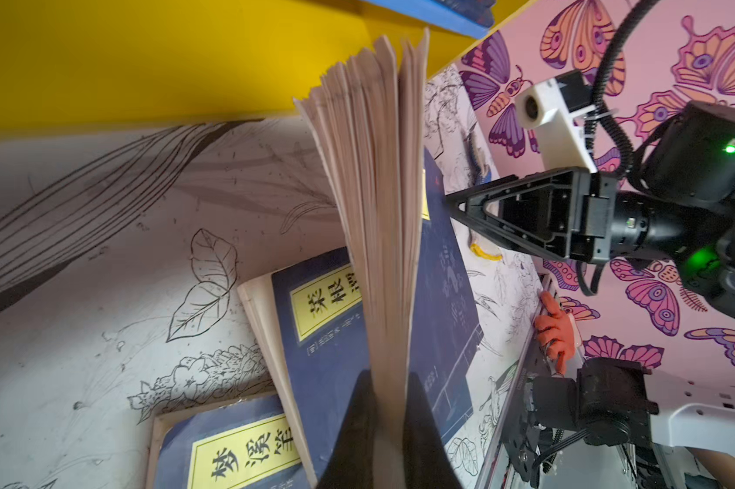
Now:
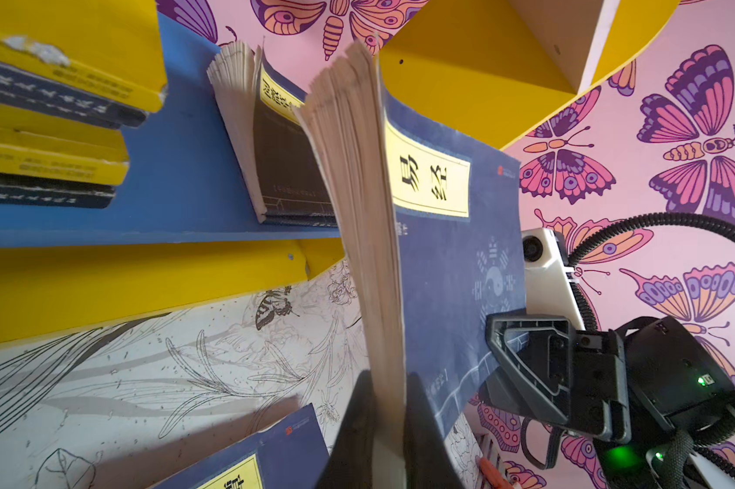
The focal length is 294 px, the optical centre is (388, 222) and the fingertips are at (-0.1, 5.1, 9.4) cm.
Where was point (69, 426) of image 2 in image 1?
[203, 211]
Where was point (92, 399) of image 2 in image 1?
[216, 191]
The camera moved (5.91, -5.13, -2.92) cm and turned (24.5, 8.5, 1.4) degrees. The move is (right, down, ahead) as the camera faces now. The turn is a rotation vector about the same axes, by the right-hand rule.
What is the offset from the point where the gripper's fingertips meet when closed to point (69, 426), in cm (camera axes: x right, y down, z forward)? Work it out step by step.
In image 1: (203, 211)
Lens distortion: small, but non-square pixels can throw off triangulation
Estimated depth ≈ 19.5 cm
Right of the camera ≈ -21.2 cm
Down from the camera ≈ 12.8 cm
From the fingertips = (right, down, depth) − fingertips = (-21.2, 12.8, 19.5) − (-0.1, 5.1, 9.4) = (-21.1, 7.7, 10.1) cm
Is that point where the fingertips would close? no
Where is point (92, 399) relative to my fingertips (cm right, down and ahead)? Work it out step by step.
In image 1: (216, 191)
Lens distortion: small, but non-square pixels can throw off triangulation
Estimated depth ≈ 21.0 cm
Right of the camera ≈ -21.2 cm
Down from the camera ≈ 11.9 cm
From the fingertips = (right, down, depth) − fingertips = (-21.2, 11.9, 21.0) − (-0.1, 5.1, 9.4) = (-21.1, 6.8, 11.6) cm
Is that point where the fingertips would close? no
